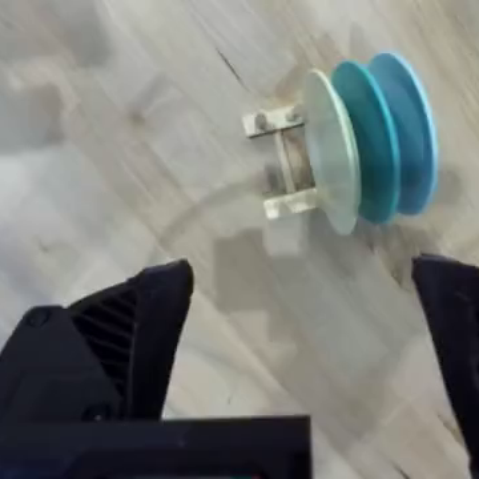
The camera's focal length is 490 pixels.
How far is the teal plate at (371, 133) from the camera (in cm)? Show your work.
True size ≈ 10.4 cm
Edges: (354, 61), (388, 220)
Size in the image = √((388 - 354)² + (220 - 61)²) = 163 px
Distance = focal length · true size / size in the image = 490 · 10.4 / 163 = 31.3 cm
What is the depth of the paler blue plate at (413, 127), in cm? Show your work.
True size ≈ 9.9 cm
Edges: (391, 54), (424, 206)
Size in the image = √((424 - 391)² + (206 - 54)²) = 156 px
Distance = focal length · true size / size in the image = 490 · 9.9 / 156 = 31.1 cm
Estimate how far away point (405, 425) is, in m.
0.448
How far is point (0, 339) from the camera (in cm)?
40.5
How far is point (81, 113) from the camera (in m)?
0.384
